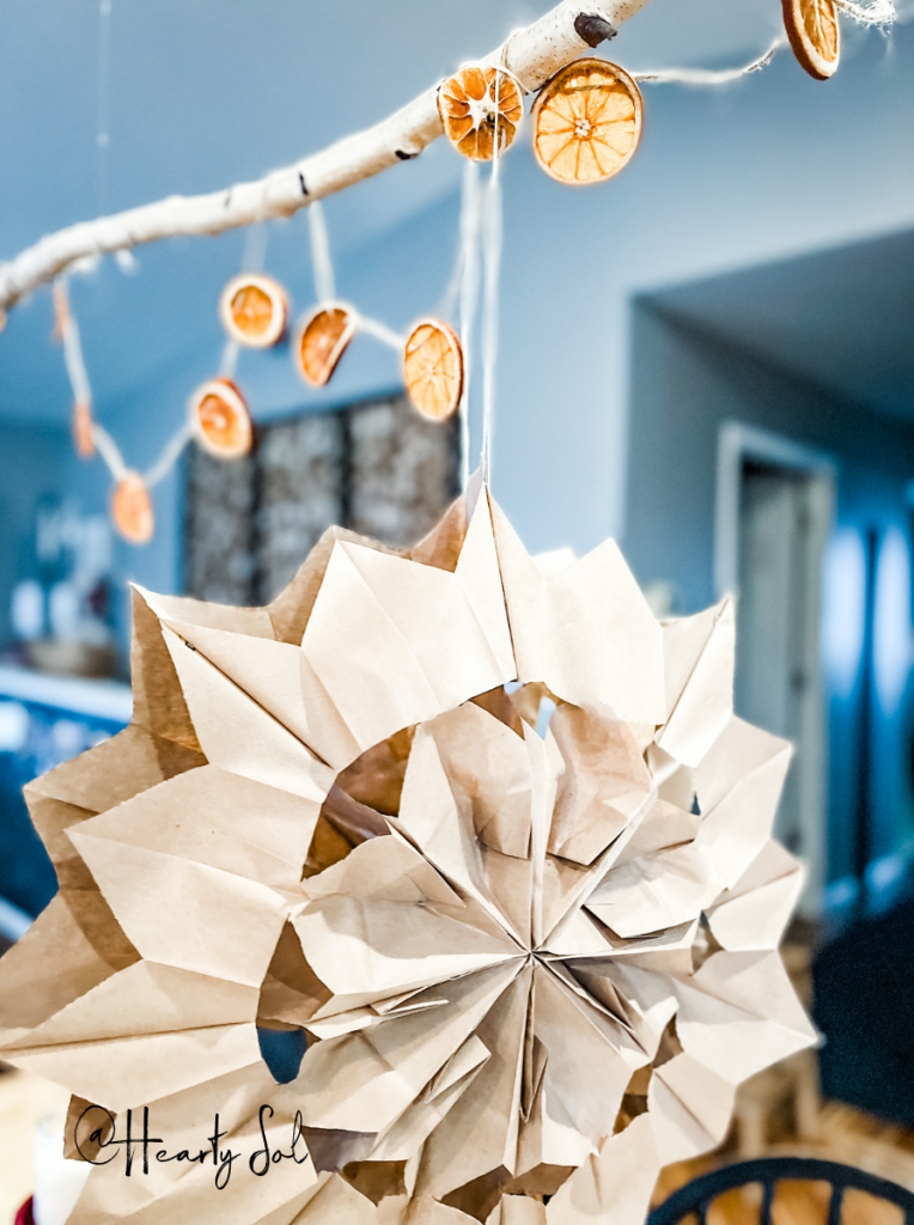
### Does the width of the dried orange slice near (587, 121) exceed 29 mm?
yep

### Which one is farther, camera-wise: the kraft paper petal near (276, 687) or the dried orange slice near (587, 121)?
the dried orange slice

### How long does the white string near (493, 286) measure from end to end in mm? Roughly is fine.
274 mm

